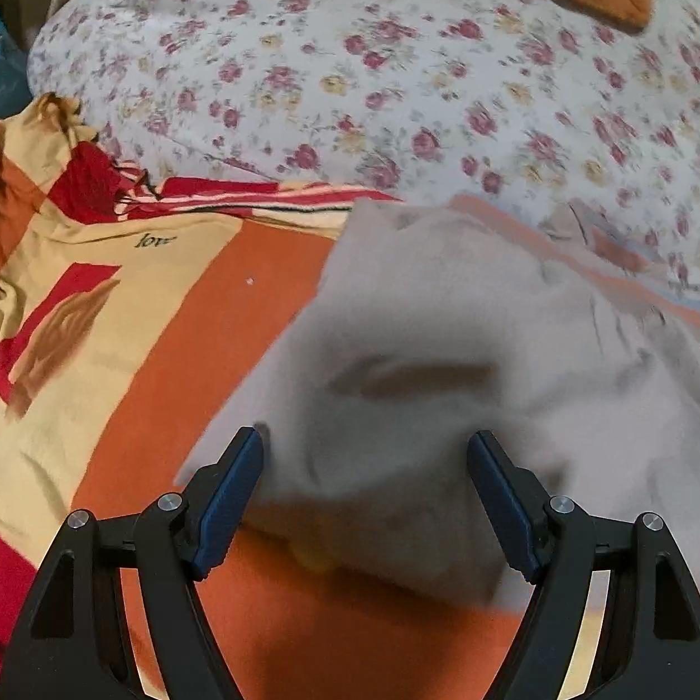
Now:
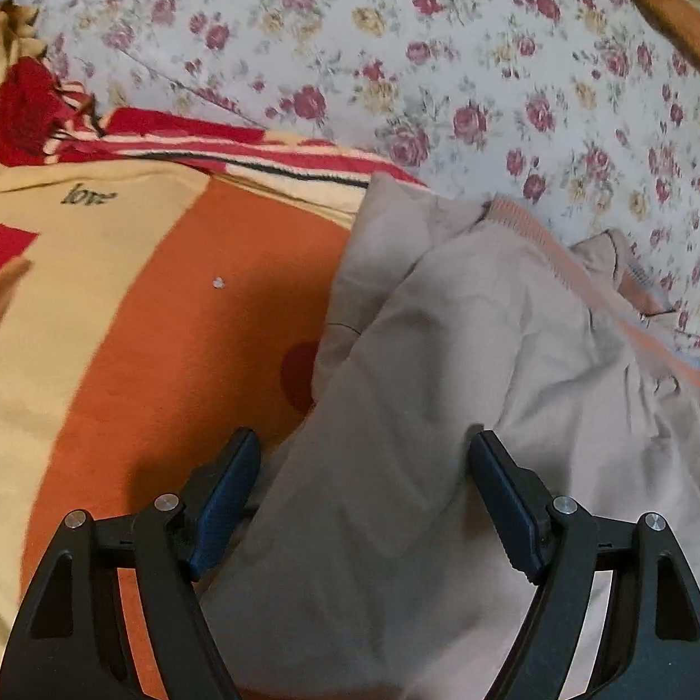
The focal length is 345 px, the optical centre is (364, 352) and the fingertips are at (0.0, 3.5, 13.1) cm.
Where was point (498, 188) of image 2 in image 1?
[461, 190]
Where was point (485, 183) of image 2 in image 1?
[450, 188]
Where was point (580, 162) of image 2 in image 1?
[527, 150]
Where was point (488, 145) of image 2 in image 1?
[445, 158]
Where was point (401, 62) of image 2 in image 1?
[363, 111]
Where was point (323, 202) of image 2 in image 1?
[326, 226]
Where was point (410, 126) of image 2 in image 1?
[381, 158]
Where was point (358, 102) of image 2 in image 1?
[339, 149]
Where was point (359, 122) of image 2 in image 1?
[343, 164]
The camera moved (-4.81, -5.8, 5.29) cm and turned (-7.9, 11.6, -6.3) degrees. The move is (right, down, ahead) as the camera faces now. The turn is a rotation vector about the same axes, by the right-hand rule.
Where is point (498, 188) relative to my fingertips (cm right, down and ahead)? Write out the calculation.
Match in image 1: (461, 190)
Lens distortion: significant, but it mostly cancels in the depth
With the camera's turn undone = (461, 190) rotated by (7.9, -11.6, 6.3) degrees = (413, 145)
Shift in x = 413 − 498 = -85 px
Pixels from centre = 413 − 364 = 49 px
Depth = (focal length × move right − pixels from centre × move ahead) / shift = (345 × (-4.81) − 49 × 5.29) / (-85) = (-1659.45 − 259.21) / (-85) = -1918.66 / (-85) = 22.6 cm
Right of the camera ≈ 10.2 cm
Down from the camera ≈ -12.4 cm
Offset = (right, down, depth) − fingertips = (10.2, -12.4, 22.6) − (0.0, 3.5, 13.1) = (10.2, -15.9, 9.5) cm
Between the fingers? no
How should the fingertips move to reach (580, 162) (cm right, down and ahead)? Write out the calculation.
Match in image 1: (527, 150)
Lens distortion: too large to triangulate
Depth ≈ 20.0 cm
Right of the camera ≈ 16.9 cm
Down from the camera ≈ -14.9 cm
Offset = (right, down, depth) − fingertips = (16.9, -14.9, 20.0) − (0.0, 3.5, 13.1) = (16.9, -18.4, 6.9) cm
Between the fingers? no
